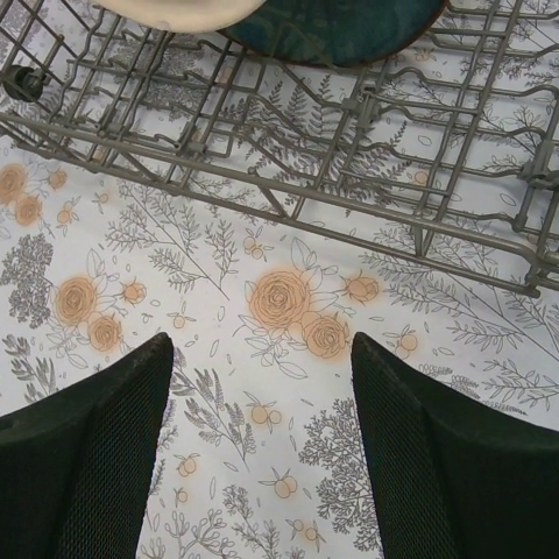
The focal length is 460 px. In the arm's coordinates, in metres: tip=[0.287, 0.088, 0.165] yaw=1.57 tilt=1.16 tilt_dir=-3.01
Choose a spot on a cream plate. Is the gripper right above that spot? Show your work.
Cream plate: at (179, 16)
Where the gripper would land: (335, 376)
Error right in the image ~ -0.057 m
Error up in the image ~ 0.185 m
Image right, in the arm's axes = (cos(yaw), sin(yaw)) = (cos(1.57), sin(1.57)) = (0.001, 1.000)
Image up, in the arm's axes = (-sin(yaw), cos(yaw)) = (-1.000, 0.001)
Move = error right * image right + error up * image up = -0.057 * (0.001, 1.000) + 0.185 * (-1.000, 0.001) = (-0.185, -0.057) m
Target = tip + move = (0.287, 0.088) + (-0.185, -0.057) = (0.102, 0.031) m
Distance to move = sqrt((-0.185)**2 + (-0.057)**2) = 0.194 m
Lined up (within 0.02 m)? 0.194 >= 0.02, so no
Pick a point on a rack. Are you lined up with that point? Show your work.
Rack: at (472, 156)
Where the gripper would land: (335, 376)
Error right in the image ~ 0.096 m
Error up in the image ~ 0.136 m
Image right, in the arm's axes = (cos(yaw), sin(yaw)) = (cos(1.57), sin(1.57)) = (0.001, 1.000)
Image up, in the arm's axes = (-sin(yaw), cos(yaw)) = (-1.000, 0.001)
Move = error right * image right + error up * image up = 0.096 * (0.001, 1.000) + 0.136 * (-1.000, 0.001) = (-0.136, 0.096) m
Target = tip + move = (0.287, 0.088) + (-0.136, 0.096) = (0.151, 0.184) m
Distance to move = sqrt((-0.136)**2 + 0.096**2) = 0.166 m
Lined up (within 0.02 m)? 0.166 >= 0.02, so no
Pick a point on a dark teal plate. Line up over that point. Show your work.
Dark teal plate: at (306, 32)
Where the gripper would land: (335, 376)
Error right in the image ~ -0.003 m
Error up in the image ~ 0.232 m
Image right, in the arm's axes = (cos(yaw), sin(yaw)) = (cos(1.57), sin(1.57)) = (0.001, 1.000)
Image up, in the arm's axes = (-sin(yaw), cos(yaw)) = (-1.000, 0.001)
Move = error right * image right + error up * image up = -0.003 * (0.001, 1.000) + 0.232 * (-1.000, 0.001) = (-0.232, -0.003) m
Target = tip + move = (0.287, 0.088) + (-0.232, -0.003) = (0.055, 0.085) m
Distance to move = sqrt((-0.232)**2 + (-0.003)**2) = 0.232 m
Lined up already (within 0.02 m)? 0.232 >= 0.02, so no
